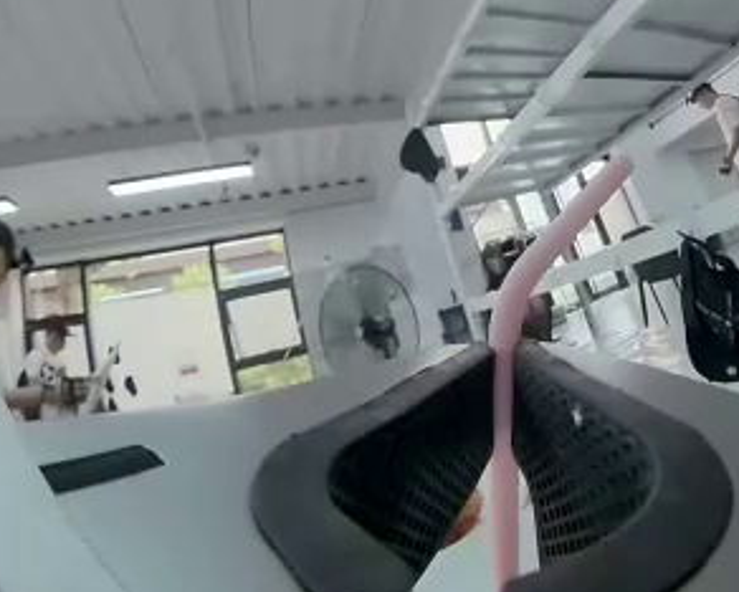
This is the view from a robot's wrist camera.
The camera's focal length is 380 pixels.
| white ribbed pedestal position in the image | not visible |
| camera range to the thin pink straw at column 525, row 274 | 0.11 m |
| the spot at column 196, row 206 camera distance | 4.64 m |
